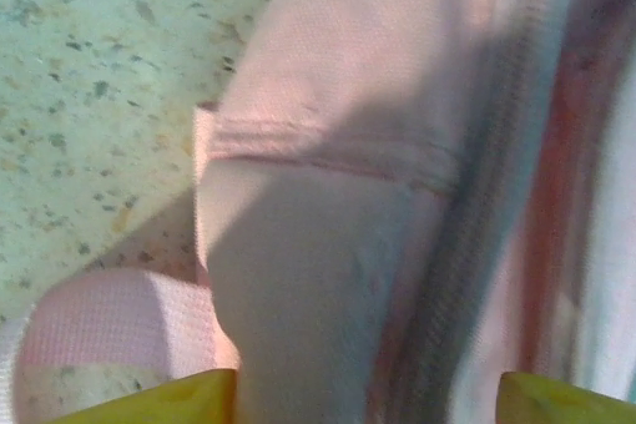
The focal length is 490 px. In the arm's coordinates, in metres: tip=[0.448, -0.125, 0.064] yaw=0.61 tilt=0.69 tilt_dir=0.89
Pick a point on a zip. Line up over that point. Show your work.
Zip: pixel (488, 206)
Where the gripper would land: (368, 397)
Error right in the picture ≈ 0.028 m
Error up in the picture ≈ 0.034 m
Picture right, in the arm's axes = (cos(yaw), sin(yaw)) = (cos(0.61), sin(0.61)) = (0.820, 0.573)
Picture up, in the arm's axes = (-sin(yaw), cos(yaw)) = (-0.573, 0.820)
Move = error right × picture right + error up × picture up = 0.028 × (0.820, 0.573) + 0.034 × (-0.573, 0.820) = (0.003, 0.044) m
New position = tip + move = (0.448, -0.125) + (0.003, 0.044) = (0.451, -0.081) m
Length of the move = √(0.003² + 0.044²) = 0.044 m
Lined up already (within 0.02 m)? 0.044 ≥ 0.02, so no
